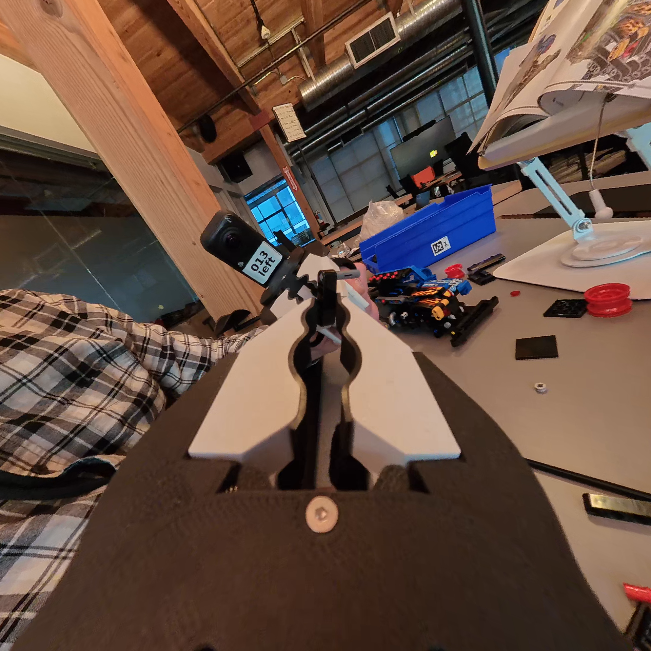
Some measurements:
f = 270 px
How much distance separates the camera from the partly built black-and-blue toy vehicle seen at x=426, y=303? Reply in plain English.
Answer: About 344 millimetres.
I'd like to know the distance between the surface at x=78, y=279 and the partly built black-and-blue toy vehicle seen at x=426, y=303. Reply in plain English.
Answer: Roughly 2397 millimetres.
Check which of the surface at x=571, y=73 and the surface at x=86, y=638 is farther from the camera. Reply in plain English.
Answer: The surface at x=571, y=73 is the more distant one.
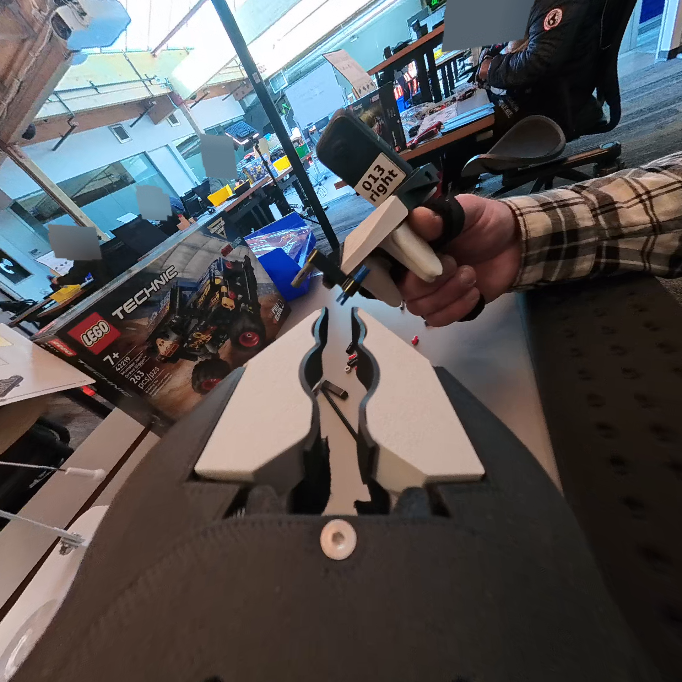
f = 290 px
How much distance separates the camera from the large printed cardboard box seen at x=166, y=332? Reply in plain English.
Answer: About 324 millimetres.
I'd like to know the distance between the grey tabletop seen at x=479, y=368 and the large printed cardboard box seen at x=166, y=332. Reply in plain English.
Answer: Roughly 334 millimetres.
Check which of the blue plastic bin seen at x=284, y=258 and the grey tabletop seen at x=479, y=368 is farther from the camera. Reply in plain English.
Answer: The blue plastic bin is the more distant one.
